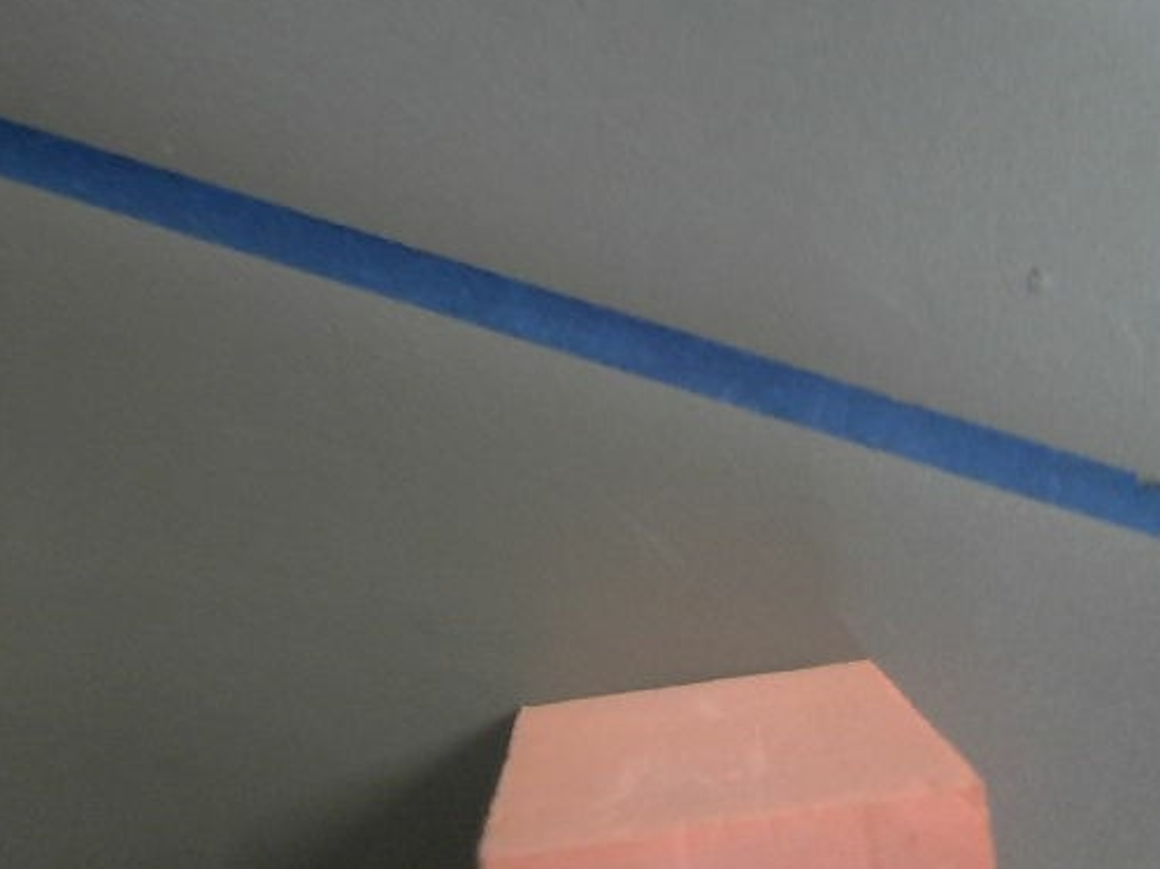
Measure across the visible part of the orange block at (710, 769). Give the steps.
Real size ≈ 6.6 cm
Opposite edges: (505, 769), (972, 769)
Size in the image = 972 − 505 = 467 px
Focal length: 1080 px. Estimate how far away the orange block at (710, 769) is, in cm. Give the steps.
Distance from the camera = focal length × real size ÷ size in the image = 1080 × 6.6 ÷ 467 = 15.3 cm
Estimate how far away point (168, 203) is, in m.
0.19
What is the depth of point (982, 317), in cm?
19.0
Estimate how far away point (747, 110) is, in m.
0.19
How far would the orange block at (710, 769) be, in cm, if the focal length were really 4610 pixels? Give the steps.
Distance from the camera = focal length × real size ÷ size in the image = 4610 × 6.6 ÷ 467 = 65.2 cm
